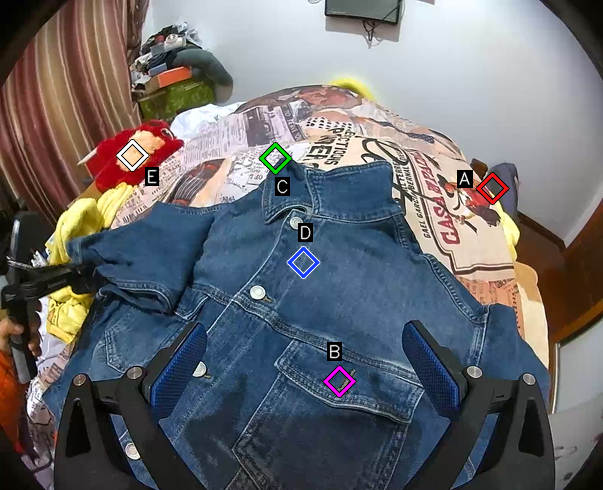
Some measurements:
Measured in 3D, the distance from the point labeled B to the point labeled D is 136 mm.
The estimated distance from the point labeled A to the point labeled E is 1728 mm.
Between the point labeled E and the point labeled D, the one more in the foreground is the point labeled D.
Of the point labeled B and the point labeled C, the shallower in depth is the point labeled B.
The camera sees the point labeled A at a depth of 1030 mm.
